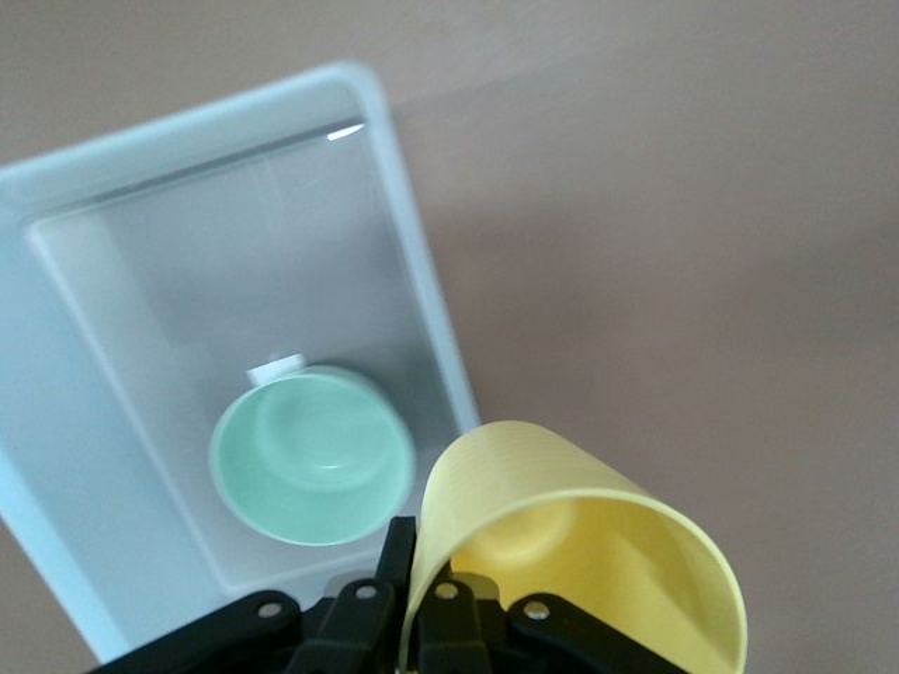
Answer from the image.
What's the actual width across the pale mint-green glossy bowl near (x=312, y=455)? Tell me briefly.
Best guess: 0.120 metres.
